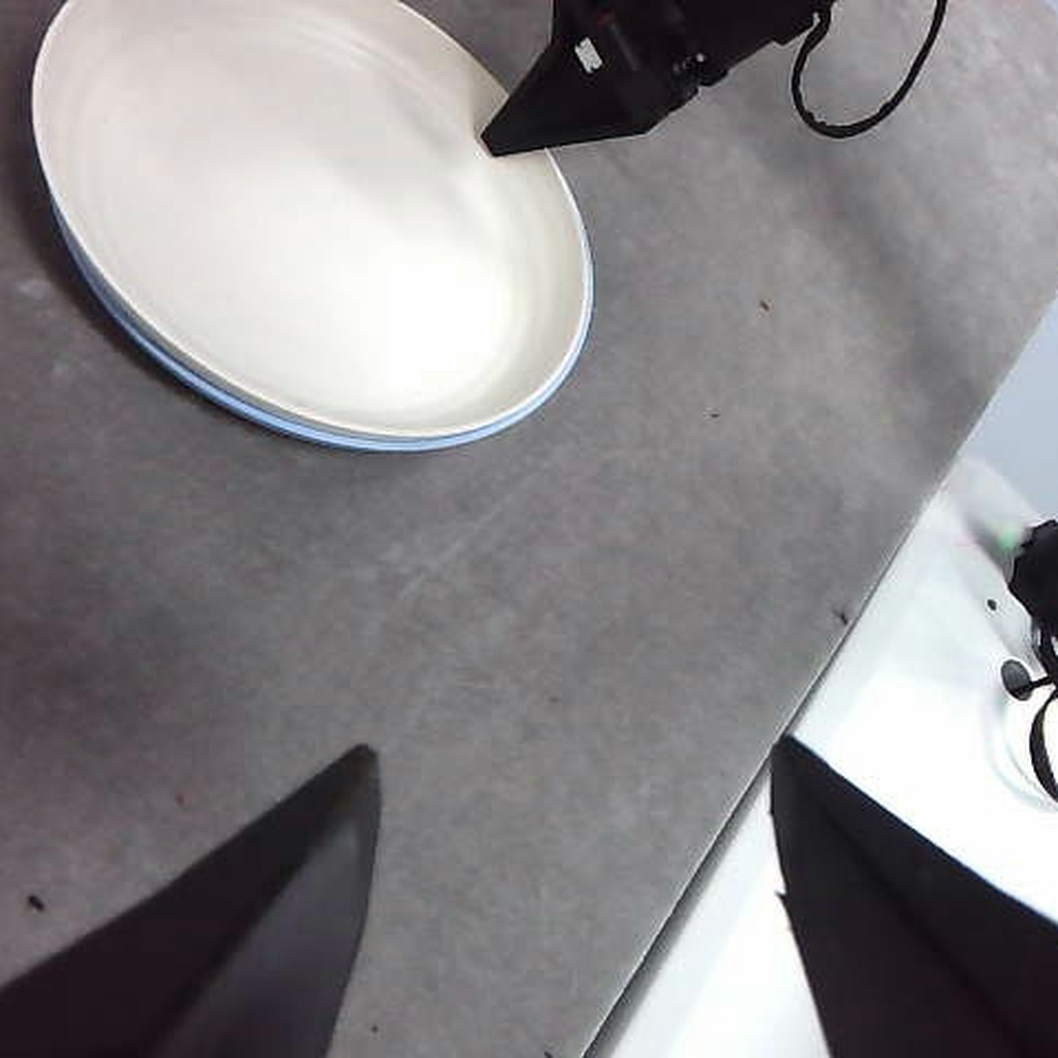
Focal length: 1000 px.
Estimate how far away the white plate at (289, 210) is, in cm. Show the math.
Physical size ≈ 20.1 cm
Opposite edges: (62, 223), (580, 223)
Apparent size = 580 - 62 = 518 px
Distance = focal length × physical size / apparent size = 1000 × 20.1 / 518 = 38.8 cm
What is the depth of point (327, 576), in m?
0.337
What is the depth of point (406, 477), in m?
0.366
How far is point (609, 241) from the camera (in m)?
0.463
